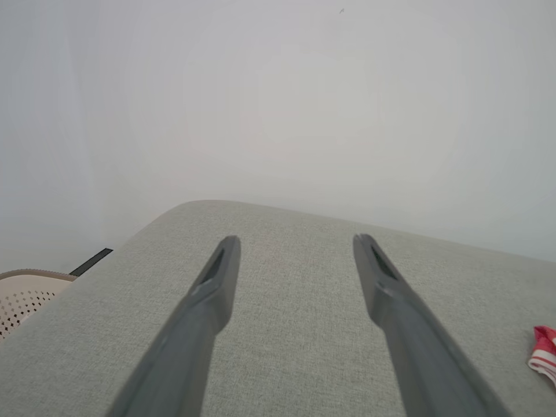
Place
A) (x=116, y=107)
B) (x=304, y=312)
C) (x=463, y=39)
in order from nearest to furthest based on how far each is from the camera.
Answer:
1. (x=304, y=312)
2. (x=463, y=39)
3. (x=116, y=107)

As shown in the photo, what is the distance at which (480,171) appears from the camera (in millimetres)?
499

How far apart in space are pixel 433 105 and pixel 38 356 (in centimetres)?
61.3

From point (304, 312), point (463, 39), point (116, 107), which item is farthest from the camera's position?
point (116, 107)

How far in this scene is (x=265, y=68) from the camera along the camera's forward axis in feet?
1.694

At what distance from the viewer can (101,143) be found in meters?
0.682

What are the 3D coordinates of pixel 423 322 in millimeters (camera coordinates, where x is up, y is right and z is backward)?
(-25, 32, -60)

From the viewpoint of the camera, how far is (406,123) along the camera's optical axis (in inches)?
19.55

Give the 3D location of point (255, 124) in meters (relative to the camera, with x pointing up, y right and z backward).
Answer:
(0.169, -0.045, -0.569)

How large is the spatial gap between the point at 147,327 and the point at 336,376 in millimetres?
177

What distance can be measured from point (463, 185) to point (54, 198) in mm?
896

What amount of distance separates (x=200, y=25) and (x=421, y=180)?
50.9cm

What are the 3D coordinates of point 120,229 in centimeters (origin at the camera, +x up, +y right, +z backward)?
(-5.5, -42.5, -79.4)

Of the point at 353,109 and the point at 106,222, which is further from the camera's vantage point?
the point at 106,222

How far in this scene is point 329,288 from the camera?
323mm

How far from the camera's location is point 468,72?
0.439 metres

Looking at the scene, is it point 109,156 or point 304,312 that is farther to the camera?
point 109,156

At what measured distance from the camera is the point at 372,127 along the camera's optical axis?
1.685 feet

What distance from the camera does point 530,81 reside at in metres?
0.419

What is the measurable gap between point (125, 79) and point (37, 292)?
0.538 meters

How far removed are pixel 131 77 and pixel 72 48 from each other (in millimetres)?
144

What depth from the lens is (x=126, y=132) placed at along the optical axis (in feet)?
2.137
